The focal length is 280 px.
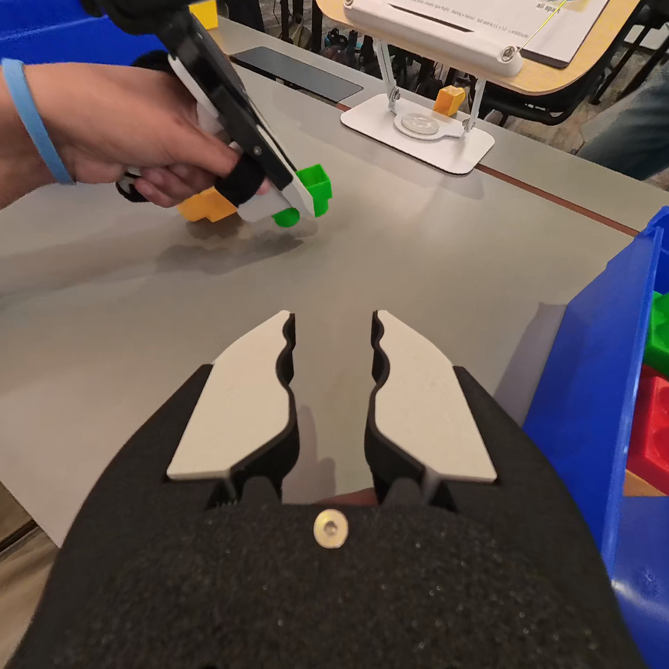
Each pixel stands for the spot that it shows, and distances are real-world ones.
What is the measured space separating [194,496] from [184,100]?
0.807 feet

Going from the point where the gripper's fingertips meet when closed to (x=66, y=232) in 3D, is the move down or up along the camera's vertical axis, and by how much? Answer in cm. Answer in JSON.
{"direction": "up", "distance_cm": 9.0}

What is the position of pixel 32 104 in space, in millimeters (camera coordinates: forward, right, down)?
(152, -163, -125)

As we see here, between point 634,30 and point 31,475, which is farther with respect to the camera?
point 634,30

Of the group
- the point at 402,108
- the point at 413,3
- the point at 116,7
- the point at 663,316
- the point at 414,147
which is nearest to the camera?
the point at 116,7

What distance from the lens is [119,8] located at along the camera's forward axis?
0.149 meters

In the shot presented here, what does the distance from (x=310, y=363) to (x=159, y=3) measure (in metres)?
0.227

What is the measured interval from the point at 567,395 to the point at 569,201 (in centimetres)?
36.8

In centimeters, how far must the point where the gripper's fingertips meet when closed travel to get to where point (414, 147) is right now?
41.2

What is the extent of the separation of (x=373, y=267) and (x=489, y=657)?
0.919ft

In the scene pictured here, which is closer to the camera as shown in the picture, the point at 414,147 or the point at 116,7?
the point at 116,7

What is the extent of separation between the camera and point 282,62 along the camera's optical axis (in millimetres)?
553

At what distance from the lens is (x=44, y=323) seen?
221mm

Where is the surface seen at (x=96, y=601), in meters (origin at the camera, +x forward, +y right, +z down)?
(0.042, -0.036, 0.040)

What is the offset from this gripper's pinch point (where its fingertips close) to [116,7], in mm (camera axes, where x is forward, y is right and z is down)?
(6, -116, -164)

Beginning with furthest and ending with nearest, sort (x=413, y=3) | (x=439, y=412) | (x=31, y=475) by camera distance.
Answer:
1. (x=413, y=3)
2. (x=31, y=475)
3. (x=439, y=412)

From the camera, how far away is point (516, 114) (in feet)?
4.559

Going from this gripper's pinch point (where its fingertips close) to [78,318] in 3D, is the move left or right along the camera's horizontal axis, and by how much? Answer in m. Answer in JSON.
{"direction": "left", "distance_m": 0.207}

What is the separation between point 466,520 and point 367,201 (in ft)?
1.186

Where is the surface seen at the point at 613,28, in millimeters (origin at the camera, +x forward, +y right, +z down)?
(260, 258, -283)

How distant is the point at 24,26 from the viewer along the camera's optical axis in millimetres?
377

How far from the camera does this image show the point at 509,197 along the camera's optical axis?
15.33 inches

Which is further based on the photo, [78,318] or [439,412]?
[78,318]

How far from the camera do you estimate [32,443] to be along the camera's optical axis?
0.179m

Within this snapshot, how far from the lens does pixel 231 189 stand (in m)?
0.214

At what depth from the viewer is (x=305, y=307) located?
25.8cm

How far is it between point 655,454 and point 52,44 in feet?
1.904
